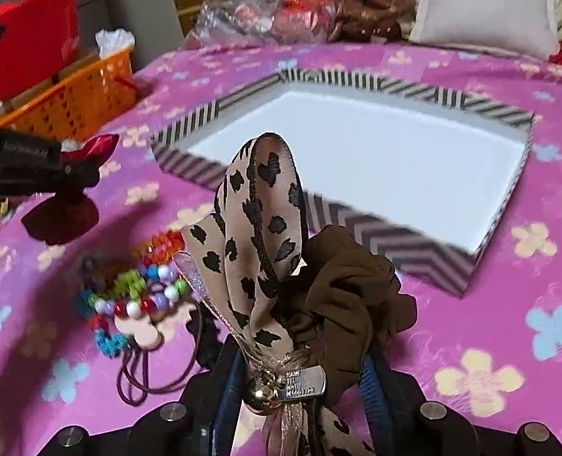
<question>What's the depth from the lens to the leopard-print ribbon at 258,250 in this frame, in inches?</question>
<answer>4.5 in, roughly.</answer>
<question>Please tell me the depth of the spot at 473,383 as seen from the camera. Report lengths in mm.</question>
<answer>143 mm, roughly.</answer>
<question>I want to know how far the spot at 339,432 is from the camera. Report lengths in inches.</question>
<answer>3.5 in or so.</answer>
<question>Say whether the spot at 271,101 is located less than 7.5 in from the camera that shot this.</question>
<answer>no</answer>
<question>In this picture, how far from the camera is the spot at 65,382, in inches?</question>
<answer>Somewhere near 7.2 in.</answer>
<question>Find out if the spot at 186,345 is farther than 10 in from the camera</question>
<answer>no</answer>
